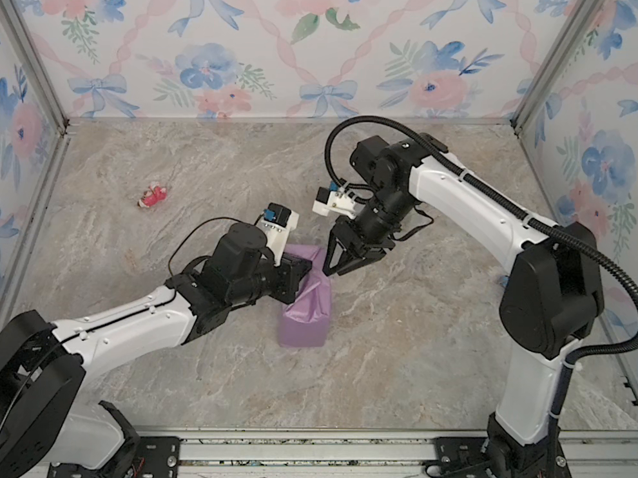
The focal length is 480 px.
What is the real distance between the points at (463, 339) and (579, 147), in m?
0.523
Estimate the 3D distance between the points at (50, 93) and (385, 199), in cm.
88.8
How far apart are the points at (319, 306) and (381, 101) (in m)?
0.652
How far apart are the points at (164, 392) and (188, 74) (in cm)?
71.2
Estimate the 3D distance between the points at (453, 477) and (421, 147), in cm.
50.5
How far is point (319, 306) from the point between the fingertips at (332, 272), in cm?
6.5
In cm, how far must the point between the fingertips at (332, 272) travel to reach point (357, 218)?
11.1
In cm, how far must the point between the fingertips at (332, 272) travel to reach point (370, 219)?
13.0
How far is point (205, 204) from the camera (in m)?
1.081
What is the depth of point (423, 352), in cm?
87.6
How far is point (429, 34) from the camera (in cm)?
109.4
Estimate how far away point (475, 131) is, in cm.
124.6
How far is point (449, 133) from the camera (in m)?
1.230
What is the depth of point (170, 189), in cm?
111.0
